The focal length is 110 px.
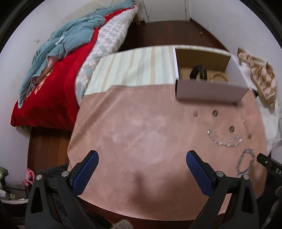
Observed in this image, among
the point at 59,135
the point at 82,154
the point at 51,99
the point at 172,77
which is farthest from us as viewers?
the point at 59,135

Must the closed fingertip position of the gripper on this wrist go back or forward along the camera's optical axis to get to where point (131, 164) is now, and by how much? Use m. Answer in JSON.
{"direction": "forward", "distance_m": 0.081}

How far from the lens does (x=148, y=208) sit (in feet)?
0.542

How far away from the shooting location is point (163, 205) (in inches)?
6.40

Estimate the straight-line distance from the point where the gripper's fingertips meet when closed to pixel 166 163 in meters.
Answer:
0.099

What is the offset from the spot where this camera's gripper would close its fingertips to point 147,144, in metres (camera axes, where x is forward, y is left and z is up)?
(0.091, -0.012, -0.018)

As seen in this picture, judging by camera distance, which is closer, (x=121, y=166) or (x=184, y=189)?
(x=184, y=189)

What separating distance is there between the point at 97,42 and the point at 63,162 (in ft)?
3.259

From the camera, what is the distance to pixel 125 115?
25.9 centimetres

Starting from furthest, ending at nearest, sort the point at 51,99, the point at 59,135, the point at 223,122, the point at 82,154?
the point at 59,135, the point at 51,99, the point at 82,154, the point at 223,122

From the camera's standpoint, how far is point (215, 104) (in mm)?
219

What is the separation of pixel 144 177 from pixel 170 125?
0.122 metres

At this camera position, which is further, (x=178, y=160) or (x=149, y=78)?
(x=149, y=78)

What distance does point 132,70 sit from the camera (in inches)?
11.92

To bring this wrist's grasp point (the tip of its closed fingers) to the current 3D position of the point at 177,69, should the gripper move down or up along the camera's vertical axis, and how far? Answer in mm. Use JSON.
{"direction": "up", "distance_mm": 135}

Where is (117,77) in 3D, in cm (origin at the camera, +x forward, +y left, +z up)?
(32.1, 7.9, 13.5)

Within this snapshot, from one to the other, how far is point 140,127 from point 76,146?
0.188 m

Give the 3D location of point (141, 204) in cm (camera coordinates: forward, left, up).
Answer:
(17.2, 0.0, -17.4)

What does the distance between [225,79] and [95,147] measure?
41.0 cm

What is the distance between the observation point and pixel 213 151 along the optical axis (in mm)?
183

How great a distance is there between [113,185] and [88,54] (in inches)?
20.46

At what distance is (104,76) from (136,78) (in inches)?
4.82

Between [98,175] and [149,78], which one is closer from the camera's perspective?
[98,175]

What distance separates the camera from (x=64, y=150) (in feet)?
2.613

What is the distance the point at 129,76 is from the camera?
0.974ft

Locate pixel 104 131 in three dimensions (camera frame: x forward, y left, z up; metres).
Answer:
(0.255, 0.093, -0.028)

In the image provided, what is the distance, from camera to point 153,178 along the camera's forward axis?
0.628 feet
